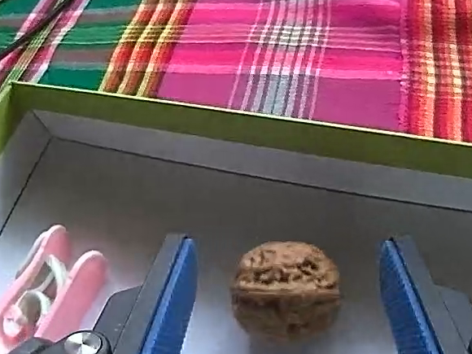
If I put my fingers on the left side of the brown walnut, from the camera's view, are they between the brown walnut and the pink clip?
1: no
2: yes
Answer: 2
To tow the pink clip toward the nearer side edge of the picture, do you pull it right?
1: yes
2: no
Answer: 2
